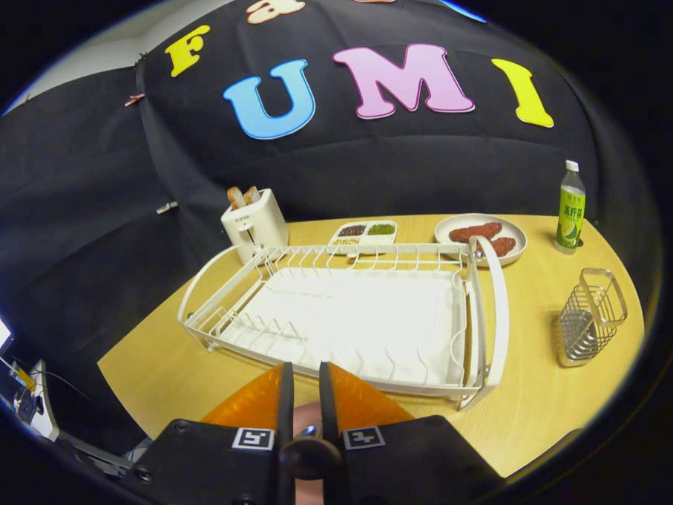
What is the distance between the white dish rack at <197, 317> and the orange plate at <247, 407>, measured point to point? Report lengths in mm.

About 292 mm, straight-line.

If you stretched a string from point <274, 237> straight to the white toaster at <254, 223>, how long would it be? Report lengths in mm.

Roughly 60 mm.

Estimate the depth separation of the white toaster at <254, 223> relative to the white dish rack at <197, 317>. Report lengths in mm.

I'd say 183 mm.

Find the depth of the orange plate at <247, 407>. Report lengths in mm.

Approximately 80 mm.

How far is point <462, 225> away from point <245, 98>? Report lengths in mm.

Straight line: 762 mm.

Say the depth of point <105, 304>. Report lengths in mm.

Somewhere near 573 mm.

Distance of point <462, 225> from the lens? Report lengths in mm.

That's 520 mm.

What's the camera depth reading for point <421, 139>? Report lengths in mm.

Roughly 570 mm.

